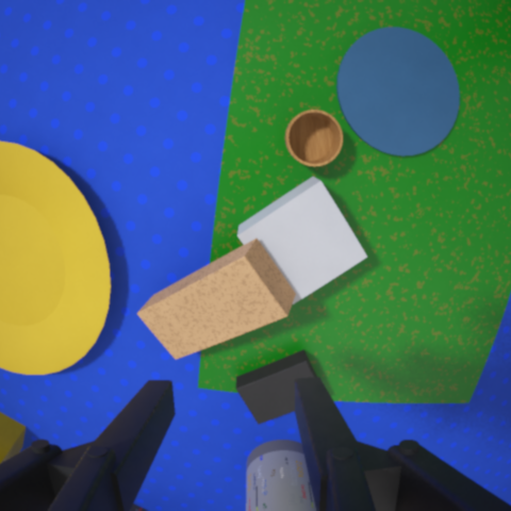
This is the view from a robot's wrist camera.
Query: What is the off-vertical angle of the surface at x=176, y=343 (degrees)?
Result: 69 degrees
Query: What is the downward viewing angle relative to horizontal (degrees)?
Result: 74 degrees
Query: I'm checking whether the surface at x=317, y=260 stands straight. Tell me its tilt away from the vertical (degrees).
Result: 90 degrees
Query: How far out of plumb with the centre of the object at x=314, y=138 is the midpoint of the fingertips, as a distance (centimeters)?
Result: 10 centimeters
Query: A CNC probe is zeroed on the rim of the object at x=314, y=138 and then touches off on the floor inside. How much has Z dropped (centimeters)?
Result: 2 centimeters
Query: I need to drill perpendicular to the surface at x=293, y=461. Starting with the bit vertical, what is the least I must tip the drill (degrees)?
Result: 90 degrees
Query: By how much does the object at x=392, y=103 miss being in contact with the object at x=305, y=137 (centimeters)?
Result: 1 centimeter
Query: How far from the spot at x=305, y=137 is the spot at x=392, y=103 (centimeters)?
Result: 7 centimeters
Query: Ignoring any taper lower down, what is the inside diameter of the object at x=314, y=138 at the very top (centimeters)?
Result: 3 centimeters
